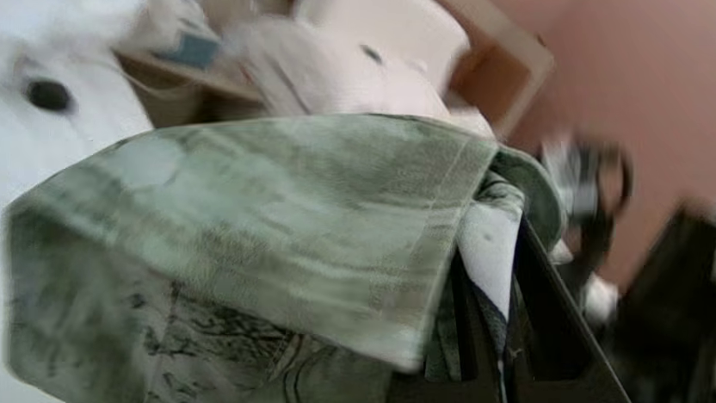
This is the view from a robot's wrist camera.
depth order the spot at pixel column 601, row 90 vs the spot at pixel column 305, row 89 - farther = The spot at pixel column 601, row 90.
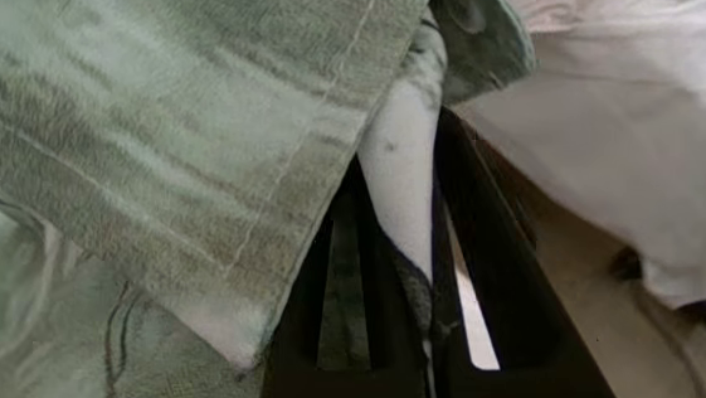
depth order the spot at pixel column 632, row 354 vs the spot at pixel column 574, row 96 - farther = The spot at pixel column 632, row 354.
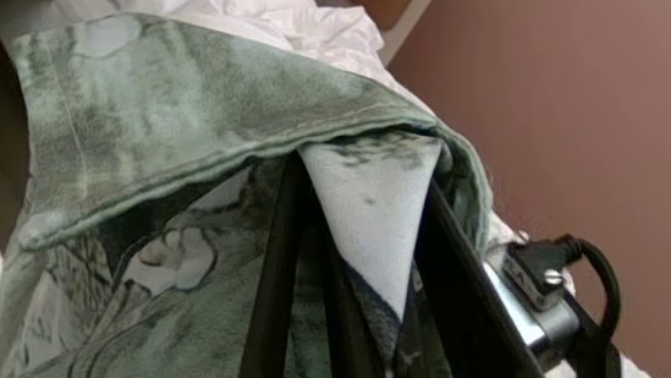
depth order the spot at pixel column 326, row 31 vs the spot at pixel column 513, row 12 - farther = The spot at pixel column 513, row 12.
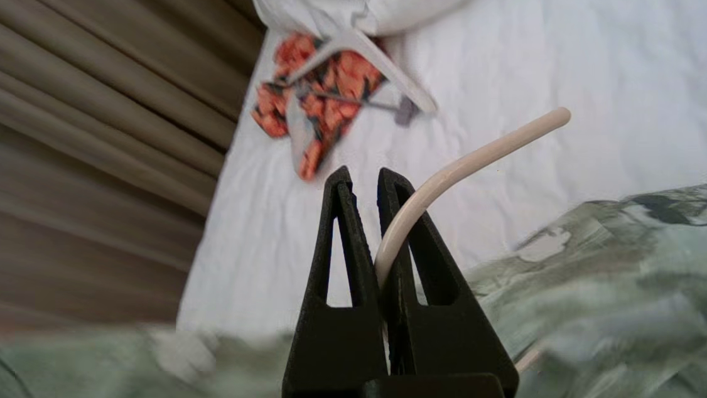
depth order the spot at pixel column 114, row 309 vs the spot at pixel column 622, row 83 - farther = The spot at pixel column 114, row 309.
